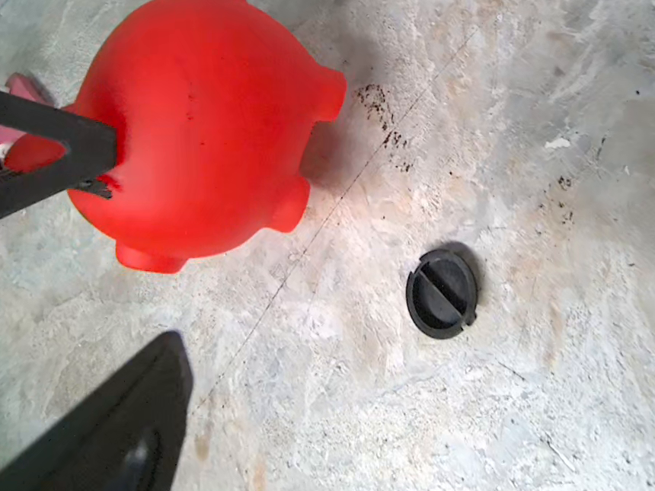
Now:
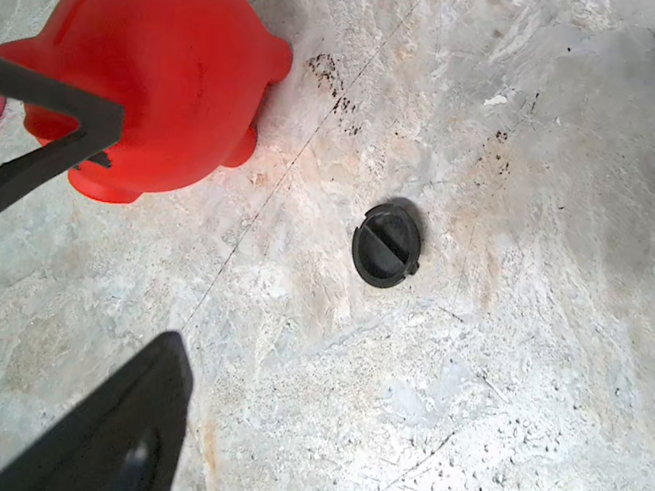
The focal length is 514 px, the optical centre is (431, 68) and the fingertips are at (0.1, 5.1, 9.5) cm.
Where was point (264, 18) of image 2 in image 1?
[309, 45]
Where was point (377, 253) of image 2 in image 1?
[432, 299]
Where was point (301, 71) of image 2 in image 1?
[349, 102]
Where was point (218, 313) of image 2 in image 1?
[266, 350]
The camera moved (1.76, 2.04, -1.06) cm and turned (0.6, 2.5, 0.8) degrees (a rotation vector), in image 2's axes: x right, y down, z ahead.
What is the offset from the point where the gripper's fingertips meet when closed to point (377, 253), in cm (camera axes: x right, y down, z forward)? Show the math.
In image 1: (432, 299)
Lens distortion: small
Without the rotation = (432, 299) rotated by (-0.6, -2.5, -0.8) degrees = (413, 306)
Parallax in y = 306 − 253 = 53 px
Pixels from centre = 306 − 68 = 238 px
Depth = (focal length × move down − pixels from centre × move ahead) ÷ parallax = (514 × 2.04 − 238 × (-1.06)) ÷ 53 = (1048.56 − (-252.28)) ÷ 53 = 1300.84 ÷ 53 = 24.5 cm
Right of the camera ≈ -2.6 cm
Down from the camera ≈ 8.2 cm
Offset = (right, down, depth) − fingertips = (-2.6, 8.2, 24.5) − (0.1, 5.1, 9.5) = (-2.7, 3.1, 15.0) cm
Would closing now pinch that exact spot? no
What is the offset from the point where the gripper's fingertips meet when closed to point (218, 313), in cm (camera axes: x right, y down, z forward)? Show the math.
In image 1: (266, 350)
Lens distortion: small
Without the rotation = (266, 350) rotated by (-0.6, -2.5, -0.8) degrees = (244, 364)
Parallax in y = 364 − 313 = 51 px
Pixels from centre = 364 − 68 = 296 px
Depth = (focal length × move down − pixels from centre × move ahead) ÷ parallax = (514 × 2.04 − 296 × (-1.06)) ÷ 51 = (1048.56 − (-313.76)) ÷ 51 = 1362.32 ÷ 51 = 26.7 cm
Right of the camera ≈ -11.1 cm
Down from the camera ≈ 11.9 cm
Offset = (right, down, depth) − fingertips = (-11.1, 11.9, 26.7) − (0.1, 5.1, 9.5) = (-11.2, 6.8, 17.2) cm
Would closing now pinch that exact spot? no
